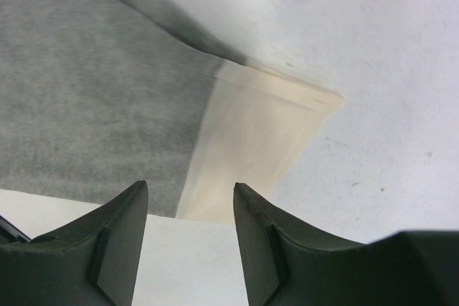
Input: Find the left/right offset of the beige strip at [269, 109] relative to the tips of the gripper. Use millimetres. Roughly is fine.
Output: right: 54
Input: is the grey fabric at [68, 90] on the gripper's right side
Output: no
